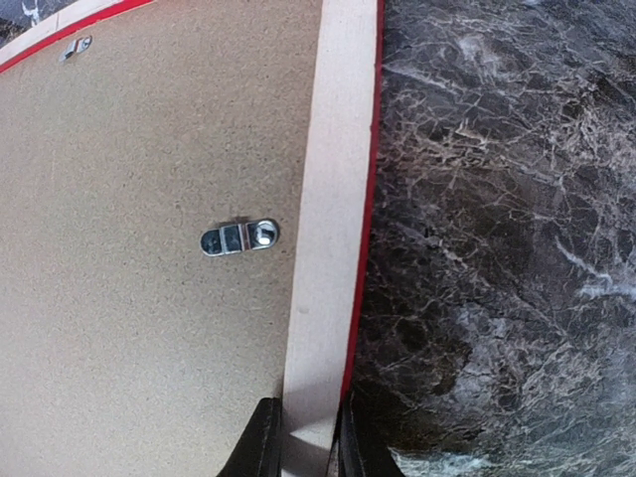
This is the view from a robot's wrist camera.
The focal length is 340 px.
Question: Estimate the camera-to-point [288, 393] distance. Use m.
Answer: Roughly 0.087 m

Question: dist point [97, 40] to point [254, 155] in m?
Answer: Roughly 0.107 m

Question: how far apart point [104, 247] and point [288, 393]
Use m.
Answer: Roughly 0.091 m

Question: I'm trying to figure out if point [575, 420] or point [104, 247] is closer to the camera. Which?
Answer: Point [575, 420]

